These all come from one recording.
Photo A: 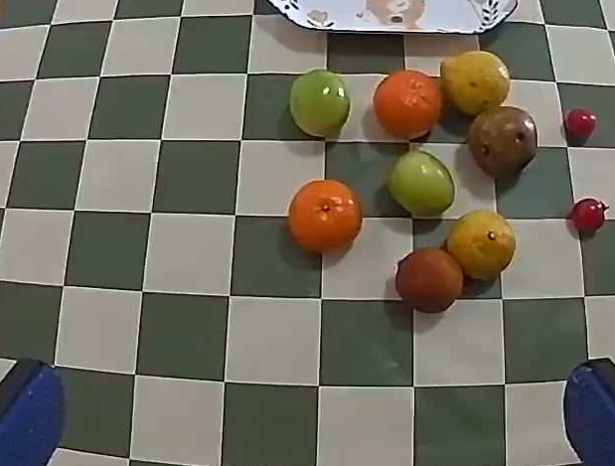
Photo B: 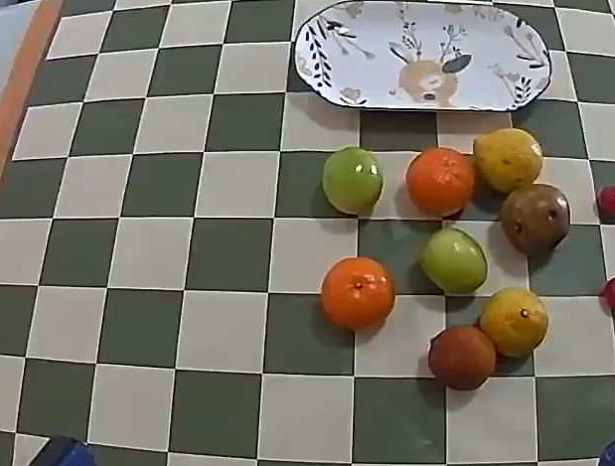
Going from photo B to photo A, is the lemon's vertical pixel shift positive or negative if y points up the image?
Positive
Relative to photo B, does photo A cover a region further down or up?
Down
